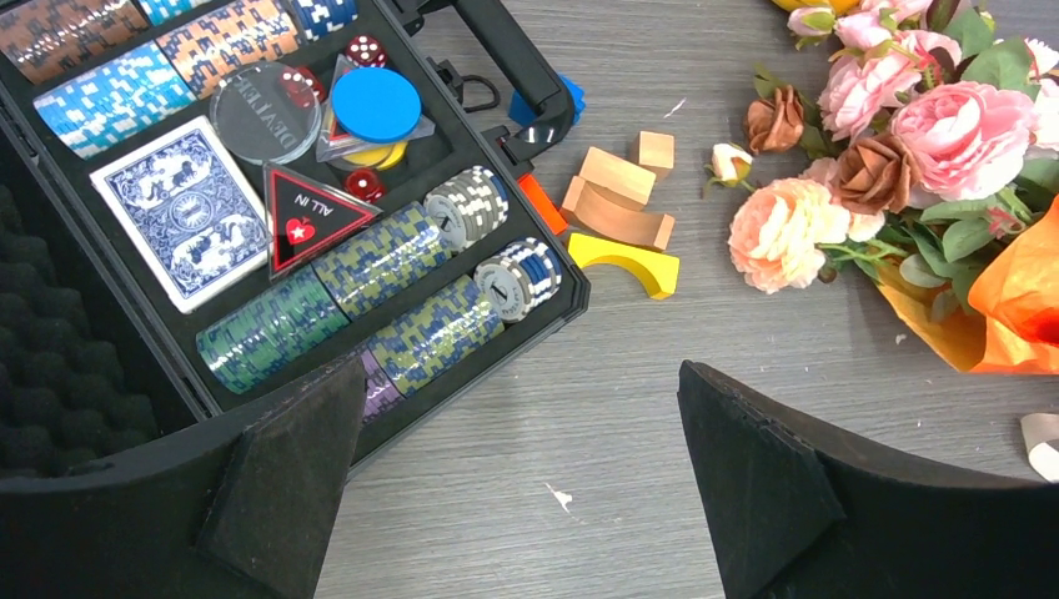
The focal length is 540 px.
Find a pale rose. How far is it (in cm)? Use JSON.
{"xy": [960, 127], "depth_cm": 30.6}
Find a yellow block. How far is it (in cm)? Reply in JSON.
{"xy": [652, 267], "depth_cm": 35.5}
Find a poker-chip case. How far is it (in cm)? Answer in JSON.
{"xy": [137, 323], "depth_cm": 27.4}
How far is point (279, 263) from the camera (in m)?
0.280
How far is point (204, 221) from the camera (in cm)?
28.6
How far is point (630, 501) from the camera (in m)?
0.353
